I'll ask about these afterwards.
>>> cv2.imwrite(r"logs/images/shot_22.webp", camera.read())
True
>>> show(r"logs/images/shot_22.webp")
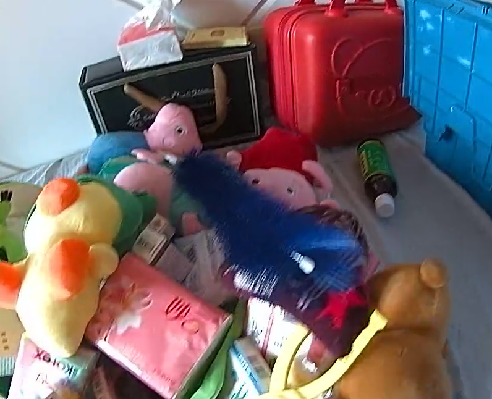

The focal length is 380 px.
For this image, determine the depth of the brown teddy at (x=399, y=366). about 24.4 centimeters
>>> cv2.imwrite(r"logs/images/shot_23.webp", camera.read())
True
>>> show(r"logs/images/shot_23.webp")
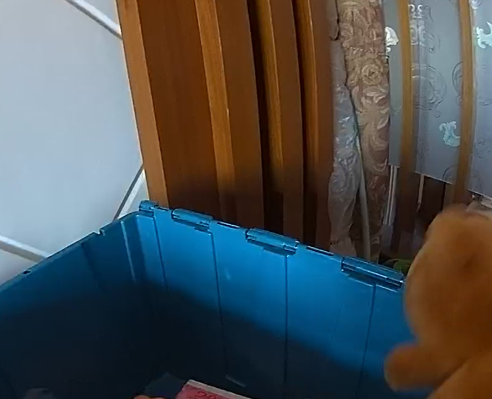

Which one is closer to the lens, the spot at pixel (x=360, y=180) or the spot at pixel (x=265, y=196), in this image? the spot at pixel (x=265, y=196)
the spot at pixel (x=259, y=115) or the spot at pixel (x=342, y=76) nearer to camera the spot at pixel (x=259, y=115)
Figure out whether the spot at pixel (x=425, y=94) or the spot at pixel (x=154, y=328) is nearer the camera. the spot at pixel (x=154, y=328)
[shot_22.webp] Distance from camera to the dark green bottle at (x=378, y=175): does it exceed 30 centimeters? yep
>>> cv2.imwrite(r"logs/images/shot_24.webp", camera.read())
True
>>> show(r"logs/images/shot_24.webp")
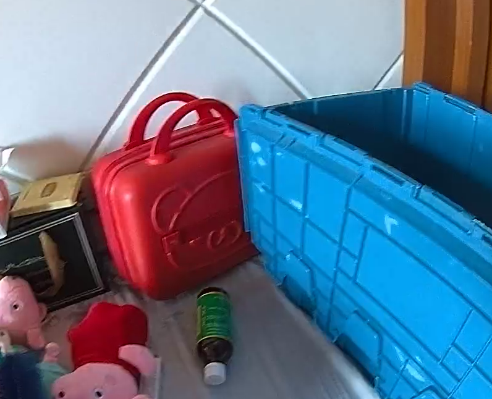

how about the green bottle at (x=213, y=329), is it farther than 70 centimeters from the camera nope
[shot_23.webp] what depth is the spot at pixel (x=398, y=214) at about 138.6 centimeters
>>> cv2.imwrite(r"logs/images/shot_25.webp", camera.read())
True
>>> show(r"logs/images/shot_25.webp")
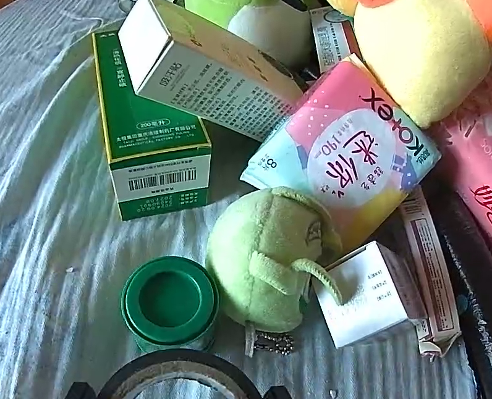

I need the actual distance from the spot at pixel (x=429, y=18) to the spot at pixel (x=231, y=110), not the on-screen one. about 12.0 centimeters
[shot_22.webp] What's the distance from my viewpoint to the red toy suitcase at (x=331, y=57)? about 51.6 centimeters
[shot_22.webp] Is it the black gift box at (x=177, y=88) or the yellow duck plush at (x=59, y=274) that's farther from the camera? the black gift box
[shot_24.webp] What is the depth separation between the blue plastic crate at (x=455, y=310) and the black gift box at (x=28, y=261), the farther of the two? about 24.2 centimeters
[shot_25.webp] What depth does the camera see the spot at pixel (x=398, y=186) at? about 19.1 centimeters
